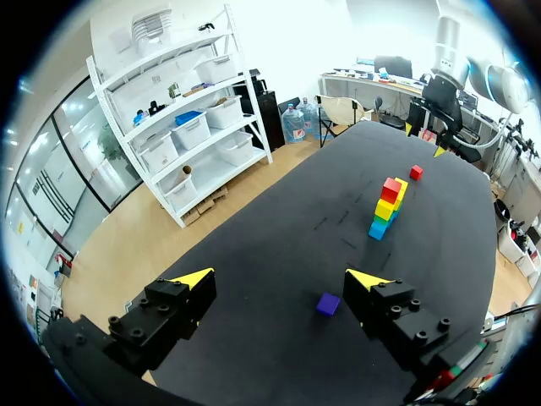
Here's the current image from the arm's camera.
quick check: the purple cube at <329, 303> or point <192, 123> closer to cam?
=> The purple cube at <329, 303>.
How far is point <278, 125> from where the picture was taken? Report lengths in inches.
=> ~73.5 in.
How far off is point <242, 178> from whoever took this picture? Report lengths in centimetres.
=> ~179.6 cm.
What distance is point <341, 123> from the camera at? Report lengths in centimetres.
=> ~155.7 cm.
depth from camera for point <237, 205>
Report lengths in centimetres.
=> ~155.4 cm.
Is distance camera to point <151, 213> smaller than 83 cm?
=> No.
